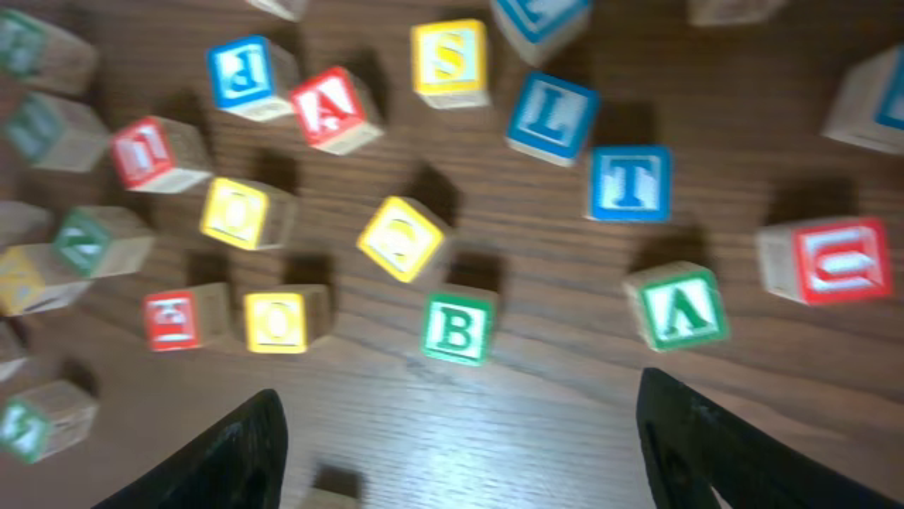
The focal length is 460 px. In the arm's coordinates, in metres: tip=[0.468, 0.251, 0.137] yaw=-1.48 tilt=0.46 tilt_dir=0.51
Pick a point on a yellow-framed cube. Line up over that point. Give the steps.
Yellow-framed cube: at (449, 41)
Spot straight below the gripper: (504, 319)
Offset right in the picture ≈ -0.021 m
Offset up in the picture ≈ 0.125 m
Picture right, in the arm's axes = (cos(yaw), sin(yaw)) = (cos(-1.48), sin(-1.48)) = (0.091, -0.996)
Picture up, in the arm's axes = (-sin(yaw), cos(yaw)) = (0.996, 0.091)
Move = offset right × picture right + offset up × picture up = -0.021 × (0.091, -0.996) + 0.125 × (0.996, 0.091) = (0.123, 0.032) m
Goal = tip + move = (0.468, 0.251) + (0.123, 0.032) = (0.591, 0.283) m
Distance to move = √(0.123² + 0.032²) = 0.127 m
Lined up before moving (within 0.02 m)? 0.127 ≥ 0.02, so no
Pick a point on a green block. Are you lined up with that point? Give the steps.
Green block: at (459, 311)
Spot straight below the gripper: (504, 319)
Offset right in the picture ≈ -0.017 m
Offset up in the picture ≈ 0.008 m
Picture right, in the arm's axes = (cos(yaw), sin(yaw)) = (cos(-1.48), sin(-1.48)) = (0.091, -0.996)
Picture up, in the arm's axes = (-sin(yaw), cos(yaw)) = (0.996, 0.091)
Move = offset right × picture right + offset up × picture up = -0.017 × (0.091, -0.996) + 0.008 × (0.996, 0.091) = (0.006, 0.018) m
Goal = tip + move = (0.468, 0.251) + (0.006, 0.018) = (0.474, 0.269) m
Distance to move = √(0.006² + 0.018²) = 0.019 m
Lined up (within 0.02 m)? 0.019 < 0.02, so yes
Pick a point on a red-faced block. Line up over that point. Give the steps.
Red-faced block: at (824, 255)
Spot straight below the gripper: (504, 319)
Offset right in the picture ≈ 0.127 m
Offset up in the picture ≈ 0.034 m
Picture right, in the arm's axes = (cos(yaw), sin(yaw)) = (cos(-1.48), sin(-1.48)) = (0.091, -0.996)
Picture up, in the arm's axes = (-sin(yaw), cos(yaw)) = (0.996, 0.091)
Move = offset right × picture right + offset up × picture up = 0.127 × (0.091, -0.996) + 0.034 × (0.996, 0.091) = (0.045, -0.123) m
Goal = tip + move = (0.468, 0.251) + (0.045, -0.123) = (0.513, 0.128) m
Distance to move = √(0.045² + (-0.123)²) = 0.131 m
Lined up before moving (within 0.02 m)? 0.131 ≥ 0.02, so no
